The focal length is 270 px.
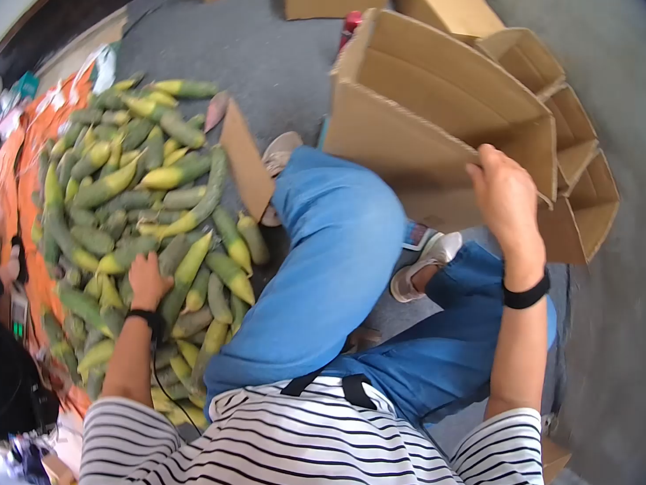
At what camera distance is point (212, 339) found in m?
0.606

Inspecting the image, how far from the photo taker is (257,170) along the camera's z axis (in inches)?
21.38

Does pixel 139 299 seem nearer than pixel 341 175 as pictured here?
No

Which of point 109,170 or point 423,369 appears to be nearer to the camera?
point 423,369

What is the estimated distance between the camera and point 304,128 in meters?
0.711

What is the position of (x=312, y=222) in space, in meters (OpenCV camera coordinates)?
(-0.012, -0.022, 0.299)

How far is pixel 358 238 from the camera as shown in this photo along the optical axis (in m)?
0.266

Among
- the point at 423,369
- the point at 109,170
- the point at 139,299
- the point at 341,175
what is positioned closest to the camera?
the point at 341,175

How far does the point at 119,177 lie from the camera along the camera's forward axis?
520 millimetres

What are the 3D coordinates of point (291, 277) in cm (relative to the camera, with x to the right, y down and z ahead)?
(-3.5, 4.0, 30.6)

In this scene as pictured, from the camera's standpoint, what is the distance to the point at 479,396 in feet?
0.958

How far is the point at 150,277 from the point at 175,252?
0.114m

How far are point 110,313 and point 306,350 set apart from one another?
466 mm

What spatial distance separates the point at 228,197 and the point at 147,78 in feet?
2.053

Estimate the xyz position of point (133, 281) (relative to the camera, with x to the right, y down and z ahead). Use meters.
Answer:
(-0.381, 0.078, 0.445)

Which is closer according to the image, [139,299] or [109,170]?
[139,299]

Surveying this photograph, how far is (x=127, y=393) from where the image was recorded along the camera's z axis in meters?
0.249

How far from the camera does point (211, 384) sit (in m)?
0.366

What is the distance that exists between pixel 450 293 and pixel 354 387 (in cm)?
26.7

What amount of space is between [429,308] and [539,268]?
517 millimetres

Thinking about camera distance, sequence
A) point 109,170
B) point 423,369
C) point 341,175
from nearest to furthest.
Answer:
1. point 341,175
2. point 423,369
3. point 109,170

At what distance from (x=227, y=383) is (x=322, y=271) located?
23.2 cm

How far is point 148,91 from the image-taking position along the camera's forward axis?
23.83 inches
